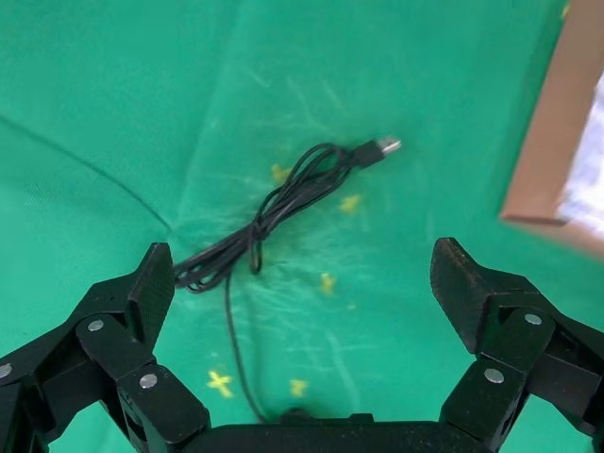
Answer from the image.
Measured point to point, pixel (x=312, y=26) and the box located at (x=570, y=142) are 216 millimeters apart.
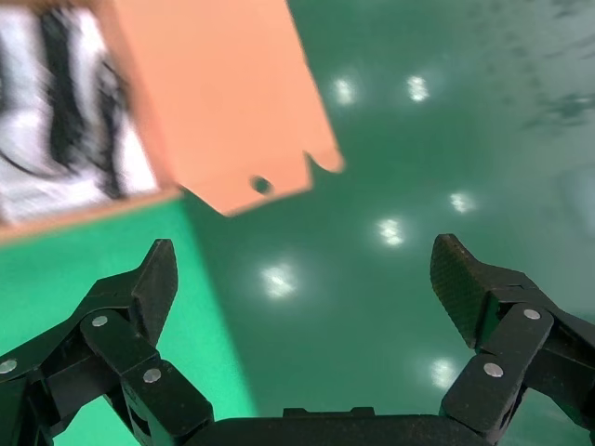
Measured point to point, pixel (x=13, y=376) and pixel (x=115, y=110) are 401 millimeters apart.
